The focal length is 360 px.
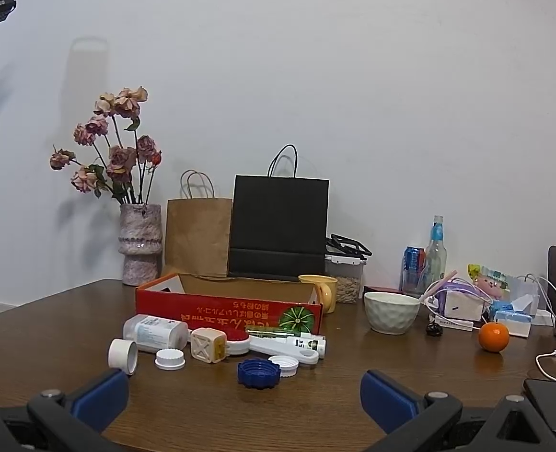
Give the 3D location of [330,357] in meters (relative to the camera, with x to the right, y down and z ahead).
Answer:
(0.086, 0.203, 0.528)

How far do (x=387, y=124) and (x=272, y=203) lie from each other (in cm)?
44.5

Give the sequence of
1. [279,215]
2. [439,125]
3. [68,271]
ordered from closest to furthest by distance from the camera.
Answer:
1. [279,215]
2. [439,125]
3. [68,271]

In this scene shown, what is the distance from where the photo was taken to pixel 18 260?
112.8cm

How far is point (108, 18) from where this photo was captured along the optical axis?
1.104 meters

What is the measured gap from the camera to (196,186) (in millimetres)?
1081

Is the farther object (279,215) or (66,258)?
(66,258)

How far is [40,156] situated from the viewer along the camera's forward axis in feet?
3.681

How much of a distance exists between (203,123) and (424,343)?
2.880ft

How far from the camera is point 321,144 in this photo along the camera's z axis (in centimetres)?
105.7

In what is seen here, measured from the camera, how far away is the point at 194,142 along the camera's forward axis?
3.551 feet

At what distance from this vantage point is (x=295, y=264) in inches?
37.16

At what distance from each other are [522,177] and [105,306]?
130.9 cm

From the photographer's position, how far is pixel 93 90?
1106 millimetres

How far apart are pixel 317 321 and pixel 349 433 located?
27.2 centimetres

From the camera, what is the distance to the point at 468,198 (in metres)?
1.023

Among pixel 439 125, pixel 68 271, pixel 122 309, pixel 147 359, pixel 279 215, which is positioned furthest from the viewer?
pixel 68 271

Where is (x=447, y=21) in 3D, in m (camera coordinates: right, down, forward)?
(0.613, -0.758, 1.025)

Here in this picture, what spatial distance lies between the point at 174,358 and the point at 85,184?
66.8 centimetres

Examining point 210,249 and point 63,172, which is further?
point 63,172

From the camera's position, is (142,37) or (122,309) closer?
(122,309)

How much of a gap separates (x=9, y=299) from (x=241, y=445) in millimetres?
1364

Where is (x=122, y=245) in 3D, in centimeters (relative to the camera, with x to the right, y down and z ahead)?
(-44.8, 4.7, 96.9)
